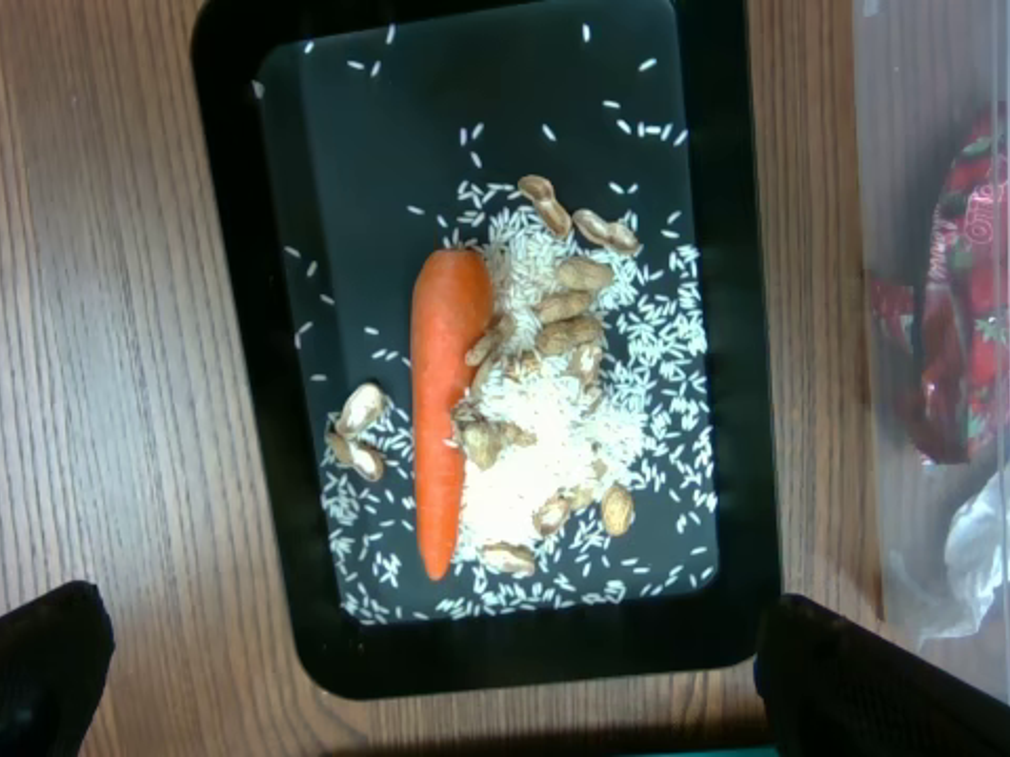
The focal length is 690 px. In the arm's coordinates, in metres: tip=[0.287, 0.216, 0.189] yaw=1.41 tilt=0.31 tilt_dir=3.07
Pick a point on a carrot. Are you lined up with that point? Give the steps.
Carrot: pixel (455, 291)
Spot straight below the gripper: (446, 406)
Error right in the picture ≈ 0.003 m
Error up in the picture ≈ 0.044 m
Picture right, in the arm's axes = (cos(yaw), sin(yaw)) = (cos(1.41), sin(1.41)) = (0.160, 0.987)
Picture up, in the arm's axes = (-sin(yaw), cos(yaw)) = (-0.987, 0.160)
Move = error right × picture right + error up × picture up = 0.003 × (0.160, 0.987) + 0.044 × (-0.987, 0.160) = (-0.043, 0.010) m
New position = tip + move = (0.287, 0.216) + (-0.043, 0.010) = (0.244, 0.226) m
Distance to move = √((-0.043)² + 0.010²) = 0.044 m
Lined up (within 0.02 m)? 0.044 ≥ 0.02, so no
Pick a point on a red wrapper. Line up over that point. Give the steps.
Red wrapper: pixel (954, 348)
Spot straight below the gripper: (446, 406)
Error right in the picture ≈ 0.177 m
Error up in the picture ≈ 0.028 m
Picture right, in the arm's axes = (cos(yaw), sin(yaw)) = (cos(1.41), sin(1.41)) = (0.160, 0.987)
Picture up, in the arm's axes = (-sin(yaw), cos(yaw)) = (-0.987, 0.160)
Move = error right × picture right + error up × picture up = 0.177 × (0.160, 0.987) + 0.028 × (-0.987, 0.160) = (0.001, 0.179) m
New position = tip + move = (0.287, 0.216) + (0.001, 0.179) = (0.288, 0.395) m
Distance to move = √(0.001² + 0.179²) = 0.179 m
Lined up before the move (within 0.02 m)? 0.179 ≥ 0.02, so no
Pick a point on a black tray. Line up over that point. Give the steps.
Black tray: pixel (689, 631)
Spot straight below the gripper: (446, 406)
Error right in the picture ≈ 0.105 m
Error up in the picture ≈ -0.098 m
Picture right, in the arm's axes = (cos(yaw), sin(yaw)) = (cos(1.41), sin(1.41)) = (0.160, 0.987)
Picture up, in the arm's axes = (-sin(yaw), cos(yaw)) = (-0.987, 0.160)
Move = error right × picture right + error up × picture up = 0.105 × (0.160, 0.987) + (-0.098) × (-0.987, 0.160) = (0.114, 0.088) m
New position = tip + move = (0.287, 0.216) + (0.114, 0.088) = (0.401, 0.304) m
Distance to move = √(0.114² + 0.088²) = 0.144 m
Lined up before the move (within 0.02 m)? 0.144 ≥ 0.02, so no
